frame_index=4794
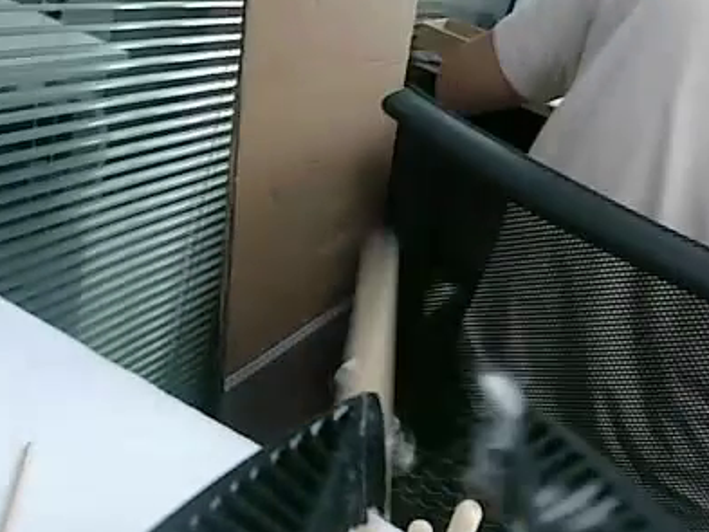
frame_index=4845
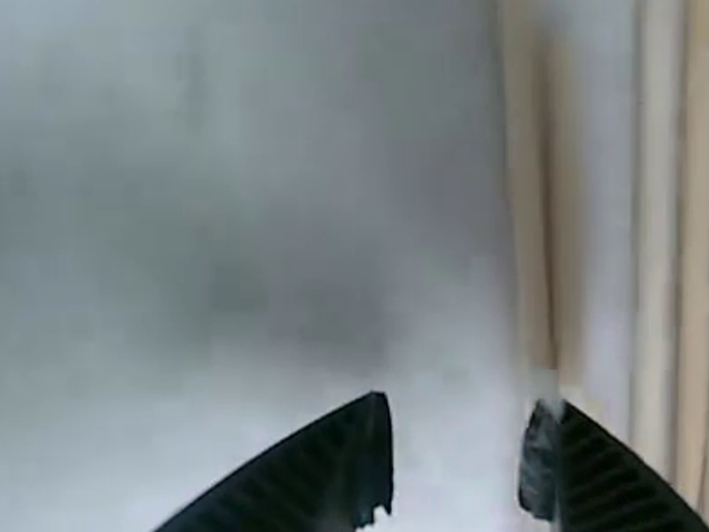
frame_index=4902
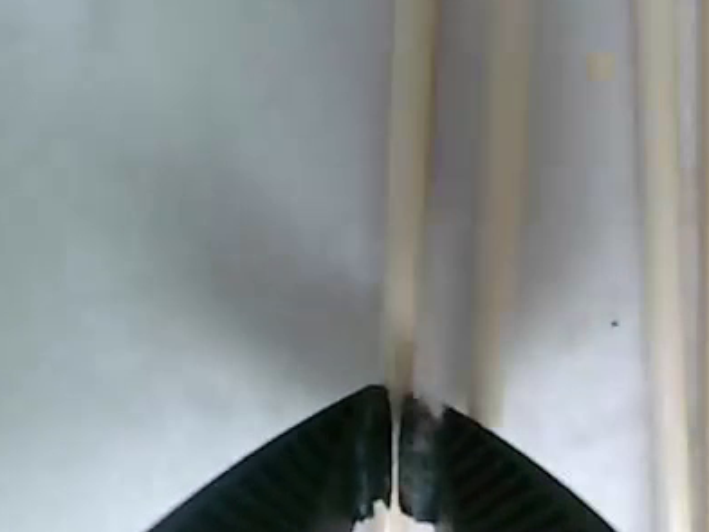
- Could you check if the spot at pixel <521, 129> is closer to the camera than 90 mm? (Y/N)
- N
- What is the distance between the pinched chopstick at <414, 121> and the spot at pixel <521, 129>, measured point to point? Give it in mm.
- 17 mm
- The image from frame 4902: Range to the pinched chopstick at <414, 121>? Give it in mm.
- 127 mm
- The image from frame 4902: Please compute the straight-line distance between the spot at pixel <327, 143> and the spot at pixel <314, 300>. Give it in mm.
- 26 mm
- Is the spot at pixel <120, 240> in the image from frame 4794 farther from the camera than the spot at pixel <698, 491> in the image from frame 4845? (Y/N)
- Y
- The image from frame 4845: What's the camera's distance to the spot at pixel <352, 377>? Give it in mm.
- 149 mm
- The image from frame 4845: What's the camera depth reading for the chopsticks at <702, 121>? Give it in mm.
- 148 mm
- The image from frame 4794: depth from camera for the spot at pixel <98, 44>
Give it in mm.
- 1028 mm
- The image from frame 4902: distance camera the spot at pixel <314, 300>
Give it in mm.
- 136 mm
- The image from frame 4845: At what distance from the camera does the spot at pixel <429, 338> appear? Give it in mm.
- 149 mm
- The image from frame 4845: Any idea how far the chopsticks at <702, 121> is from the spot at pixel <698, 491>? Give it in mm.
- 73 mm
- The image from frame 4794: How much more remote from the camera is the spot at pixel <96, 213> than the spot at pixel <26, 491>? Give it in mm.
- 709 mm
